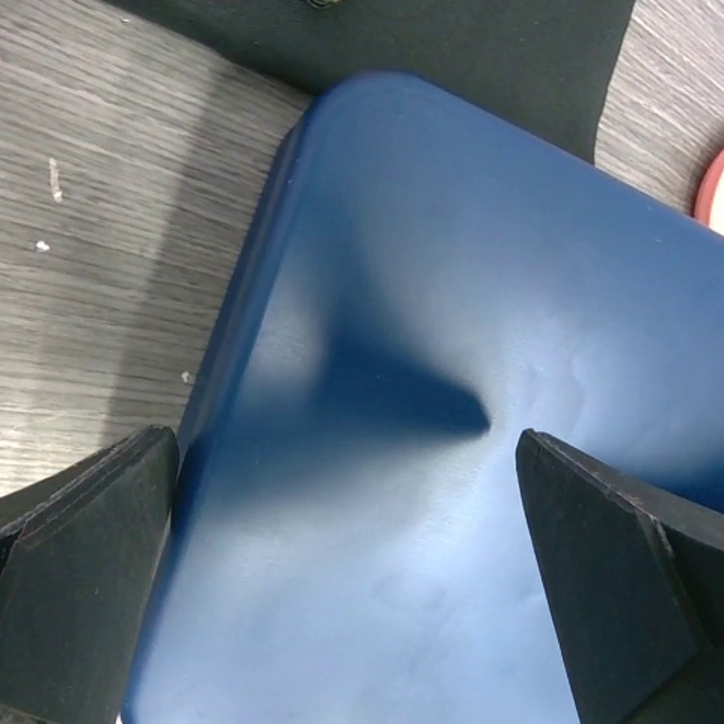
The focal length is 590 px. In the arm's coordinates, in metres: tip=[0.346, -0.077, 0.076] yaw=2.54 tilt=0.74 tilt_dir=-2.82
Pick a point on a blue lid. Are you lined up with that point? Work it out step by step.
Blue lid: at (450, 287)
Going straight down, the gripper lands at: (345, 437)
Offset right in the image ≈ 0.025 m
Offset up in the image ≈ 0.038 m
Image right, in the arm's axes = (cos(yaw), sin(yaw)) = (cos(2.54), sin(2.54)) = (-0.824, 0.566)
Image up, in the arm's axes = (-sin(yaw), cos(yaw)) = (-0.566, -0.824)
Move = offset right * image right + offset up * image up = 0.025 * (-0.824, 0.566) + 0.038 * (-0.566, -0.824) = (-0.042, -0.017) m
Goal = tip + move = (0.346, -0.077) + (-0.042, -0.017) = (0.304, -0.094) m
Length of the move = sqrt((-0.042)^2 + (-0.017)^2) = 0.045 m
Lined up (within 0.02 m)? 0.045 >= 0.02, so no
